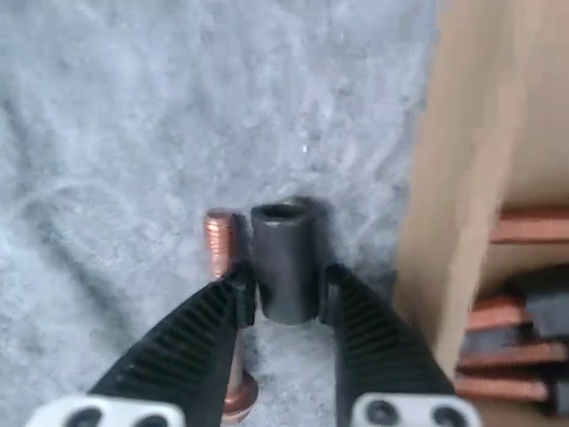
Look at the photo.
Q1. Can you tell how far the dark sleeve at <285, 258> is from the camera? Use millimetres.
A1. 108 millimetres

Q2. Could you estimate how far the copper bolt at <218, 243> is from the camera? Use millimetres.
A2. 116 millimetres

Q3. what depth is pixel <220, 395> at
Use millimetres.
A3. 97 millimetres

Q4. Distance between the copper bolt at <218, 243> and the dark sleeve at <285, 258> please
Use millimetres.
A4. 22 millimetres

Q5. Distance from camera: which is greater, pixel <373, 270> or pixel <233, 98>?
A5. pixel <373, 270>

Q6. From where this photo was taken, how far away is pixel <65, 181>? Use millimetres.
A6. 116 millimetres

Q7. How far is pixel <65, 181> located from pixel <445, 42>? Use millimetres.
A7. 111 millimetres

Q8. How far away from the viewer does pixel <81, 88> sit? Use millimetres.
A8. 106 millimetres

